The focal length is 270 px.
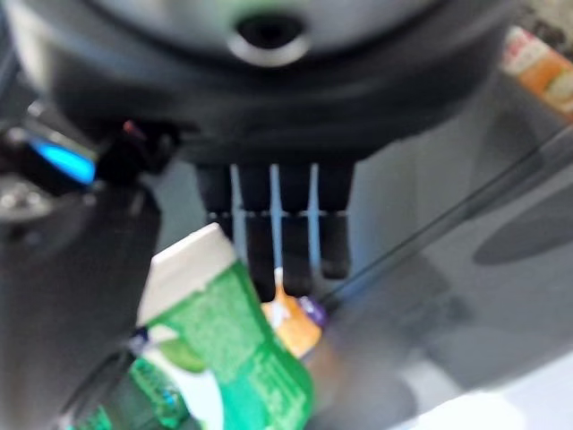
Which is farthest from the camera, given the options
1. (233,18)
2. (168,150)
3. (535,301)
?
(535,301)

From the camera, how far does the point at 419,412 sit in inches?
3.46

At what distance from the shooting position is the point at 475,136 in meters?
0.277

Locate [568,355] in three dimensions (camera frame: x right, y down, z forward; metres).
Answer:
(0.071, 0.033, 0.066)

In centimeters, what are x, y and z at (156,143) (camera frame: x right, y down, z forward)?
(-3.0, -1.9, 6.3)

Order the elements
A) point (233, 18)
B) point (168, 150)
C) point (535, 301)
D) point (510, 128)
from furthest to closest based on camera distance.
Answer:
point (510, 128)
point (535, 301)
point (168, 150)
point (233, 18)

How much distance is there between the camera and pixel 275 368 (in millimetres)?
103

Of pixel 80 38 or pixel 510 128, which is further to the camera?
pixel 510 128

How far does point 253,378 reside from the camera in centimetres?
10.0

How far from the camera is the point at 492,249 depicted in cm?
16.1

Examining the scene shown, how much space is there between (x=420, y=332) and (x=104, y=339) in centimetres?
13.6

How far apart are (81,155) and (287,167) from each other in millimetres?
63

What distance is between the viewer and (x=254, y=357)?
0.323 ft

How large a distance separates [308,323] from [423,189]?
19.1cm

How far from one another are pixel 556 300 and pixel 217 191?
5.34 inches

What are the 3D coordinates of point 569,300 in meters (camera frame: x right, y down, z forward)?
(0.089, 0.024, 0.083)

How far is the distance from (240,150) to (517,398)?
9.5cm

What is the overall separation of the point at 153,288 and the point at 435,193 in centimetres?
29.9

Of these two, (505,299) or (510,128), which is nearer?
(505,299)

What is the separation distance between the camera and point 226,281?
0.090 m

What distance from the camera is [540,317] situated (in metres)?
0.086

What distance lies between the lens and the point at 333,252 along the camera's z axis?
121 mm

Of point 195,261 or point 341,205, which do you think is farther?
point 341,205
